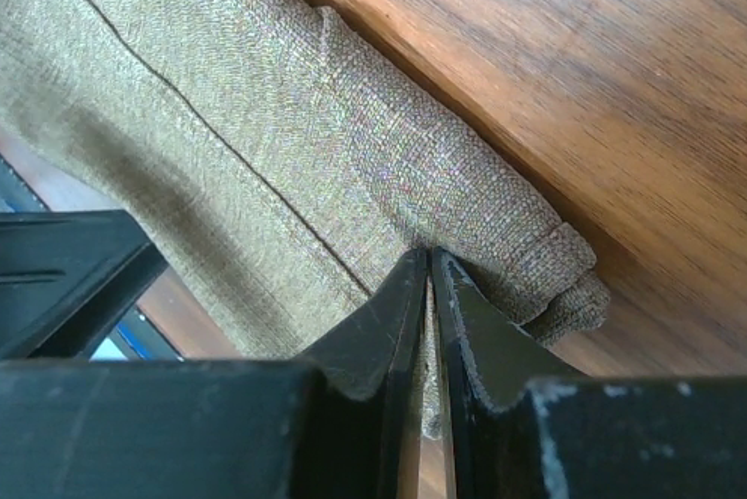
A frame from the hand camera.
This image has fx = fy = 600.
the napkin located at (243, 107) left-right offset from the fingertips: Left 2.1 inches
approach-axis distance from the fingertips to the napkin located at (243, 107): 1.7 inches
